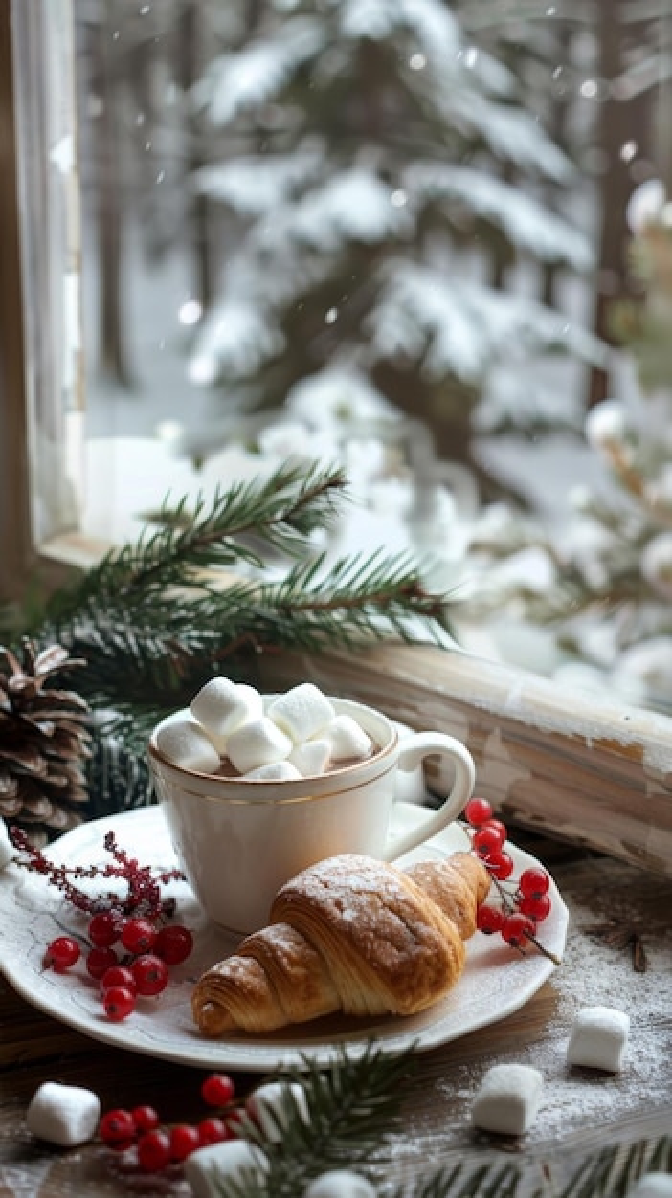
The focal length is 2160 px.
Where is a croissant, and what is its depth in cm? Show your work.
Position in the image: (349, 946)
Opposite edges: (192, 1007), (487, 888)
Size in pixels = sqrt((487 - 192)^2 + (1007 - 888)^2) = 318 px
Physical size ≈ 11.4 cm
Distance = focal length * physical size / size in pixels = 2160 * 11.4 / 318 = 77.4 cm
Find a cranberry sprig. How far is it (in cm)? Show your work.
Position in the image: (115, 925)
Opposite edges: (20, 829), (159, 992)
Size in pixels = sqrt((159 - 20)^2 + (992 - 829)^2) = 214 px
Physical size ≈ 8.2 cm
Distance = focal length * physical size / size in pixels = 2160 * 8.2 / 214 = 82.8 cm
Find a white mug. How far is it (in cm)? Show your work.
Position in the image: (297, 818)
Opposite edges: (179, 852), (473, 764)
Size in pixels = sqrt((473 - 179)^2 + (852 - 764)^2) = 307 px
Physical size ≈ 11.8 cm
Distance = focal length * physical size / size in pixels = 2160 * 11.8 / 307 = 83.0 cm
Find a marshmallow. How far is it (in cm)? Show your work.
Position in the image: (64, 1114)
Opposite edges: (27, 1110), (98, 1118)
Size in pixels = sqrt((98 - 27)^2 + (1118 - 1110)^2) = 71 px
Physical size ≈ 2.4 cm
Distance = focal length * physical size / size in pixels = 2160 * 2.4 / 71 = 73.0 cm
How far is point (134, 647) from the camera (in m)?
1.041
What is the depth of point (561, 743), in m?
0.950
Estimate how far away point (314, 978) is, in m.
0.768
